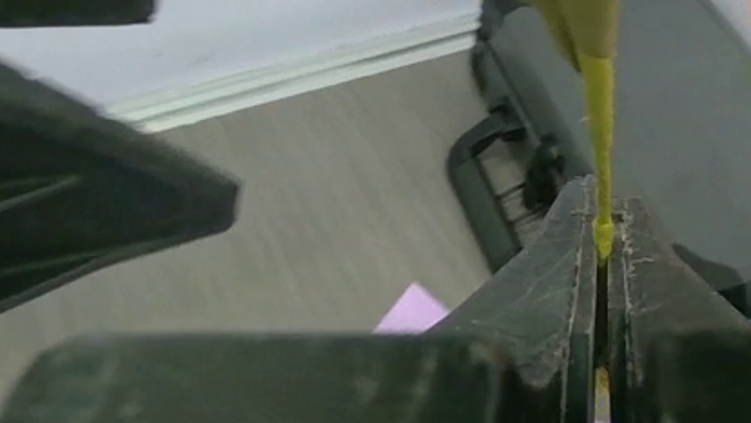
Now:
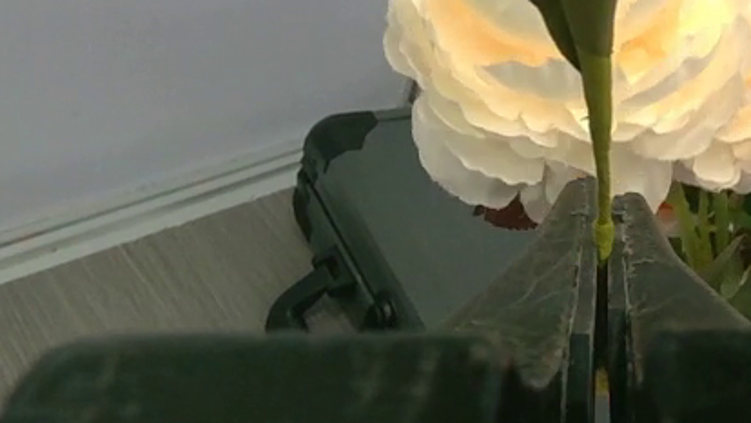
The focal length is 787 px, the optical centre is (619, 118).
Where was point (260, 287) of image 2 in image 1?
[441, 130]
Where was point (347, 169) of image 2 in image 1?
[520, 26]
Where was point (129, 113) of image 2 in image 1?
out of view
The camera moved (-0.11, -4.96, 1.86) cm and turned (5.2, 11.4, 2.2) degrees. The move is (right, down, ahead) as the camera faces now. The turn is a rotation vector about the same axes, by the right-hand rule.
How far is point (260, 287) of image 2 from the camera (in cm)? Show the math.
Match in image 1: (441, 130)
Lens distortion: small
Corrected for the turn = (441, 130) rotated by (-5.2, -11.4, -2.2) degrees = (267, 216)
Parallax in y = 216 - 287 = -71 px
Pixels from centre = 216 - 118 = 98 px
Depth = (focal length * move down - pixels from centre * move ahead) / parallax = (787 * (-4.96) - 98 * 1.86) / (-71) = (-3903.52 - 182.28) / (-71) = -4085.8 / (-71) = 57.5 cm
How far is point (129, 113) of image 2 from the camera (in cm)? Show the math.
Match in image 1: out of view, so can't triangulate
Depth by eye ≈ 61.1 cm
